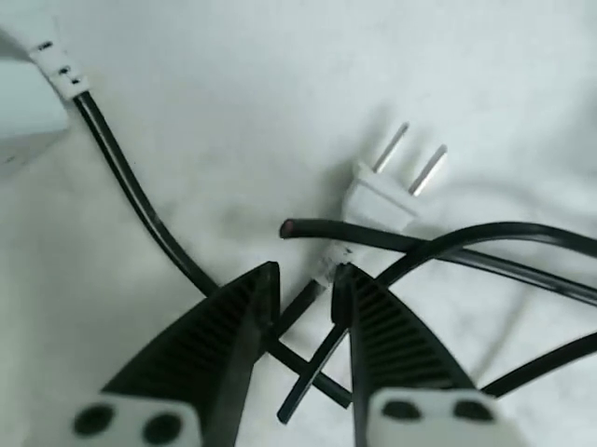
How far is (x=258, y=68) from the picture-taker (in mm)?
128

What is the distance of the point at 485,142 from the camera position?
126 millimetres

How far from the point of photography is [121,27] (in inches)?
5.14

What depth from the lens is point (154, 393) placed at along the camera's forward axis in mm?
81

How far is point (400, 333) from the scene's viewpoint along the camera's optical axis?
0.098m

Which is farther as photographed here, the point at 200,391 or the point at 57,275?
the point at 57,275

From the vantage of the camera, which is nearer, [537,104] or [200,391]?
[200,391]

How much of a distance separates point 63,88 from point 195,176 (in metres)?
0.049

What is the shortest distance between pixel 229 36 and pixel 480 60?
0.073 metres

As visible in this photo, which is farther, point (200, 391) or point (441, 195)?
point (441, 195)

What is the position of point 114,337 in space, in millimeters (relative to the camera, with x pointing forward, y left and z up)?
(157, 66, -44)

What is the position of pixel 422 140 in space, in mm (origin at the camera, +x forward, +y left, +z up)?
(128, -39, 23)

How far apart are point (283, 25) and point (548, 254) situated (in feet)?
0.352

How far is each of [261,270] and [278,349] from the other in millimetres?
37

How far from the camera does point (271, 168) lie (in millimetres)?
135

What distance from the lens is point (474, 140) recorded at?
4.97 inches

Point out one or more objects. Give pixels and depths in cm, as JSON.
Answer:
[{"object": "white two-prong plug", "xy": [382, 197], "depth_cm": 12.6}]

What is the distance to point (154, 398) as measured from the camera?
0.260 feet
